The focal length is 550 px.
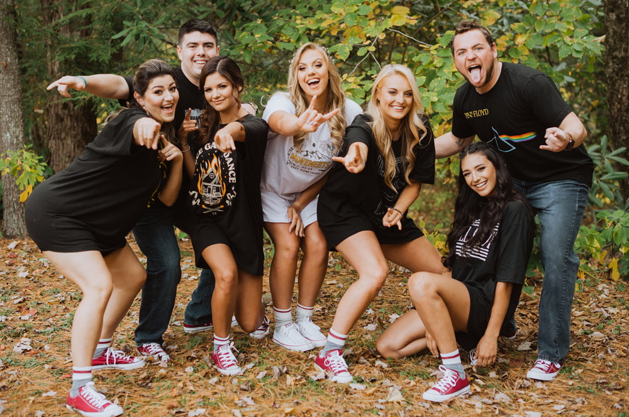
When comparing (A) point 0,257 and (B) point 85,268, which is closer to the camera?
(B) point 85,268

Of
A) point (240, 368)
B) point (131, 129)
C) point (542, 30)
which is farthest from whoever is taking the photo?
point (542, 30)

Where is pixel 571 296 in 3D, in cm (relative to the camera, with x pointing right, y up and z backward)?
(170, -58, -362)

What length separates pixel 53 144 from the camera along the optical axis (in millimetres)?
7258

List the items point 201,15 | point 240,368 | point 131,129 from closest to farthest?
point 131,129
point 240,368
point 201,15

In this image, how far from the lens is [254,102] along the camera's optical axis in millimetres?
5863

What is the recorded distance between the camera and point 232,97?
3633mm

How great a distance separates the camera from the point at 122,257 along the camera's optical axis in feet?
11.5

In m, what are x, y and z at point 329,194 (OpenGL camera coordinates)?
(0.10, 0.10, -3.78)

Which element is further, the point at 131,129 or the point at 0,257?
the point at 0,257

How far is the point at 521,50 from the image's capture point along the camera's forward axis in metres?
4.88

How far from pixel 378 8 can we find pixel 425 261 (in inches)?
113

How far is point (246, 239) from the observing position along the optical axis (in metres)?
3.66

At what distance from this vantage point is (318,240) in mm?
3908

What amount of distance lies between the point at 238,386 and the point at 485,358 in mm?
1552

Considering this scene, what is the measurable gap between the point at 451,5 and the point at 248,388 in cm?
451

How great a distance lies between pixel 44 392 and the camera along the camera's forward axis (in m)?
3.31

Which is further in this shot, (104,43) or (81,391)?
(104,43)

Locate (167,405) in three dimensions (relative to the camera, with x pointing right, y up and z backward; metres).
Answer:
(-0.85, -1.13, -3.14)

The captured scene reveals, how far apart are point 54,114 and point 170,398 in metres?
5.26

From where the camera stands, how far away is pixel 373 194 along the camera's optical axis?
12.3 ft

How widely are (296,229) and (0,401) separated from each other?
2086 mm

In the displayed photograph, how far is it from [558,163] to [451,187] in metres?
7.17
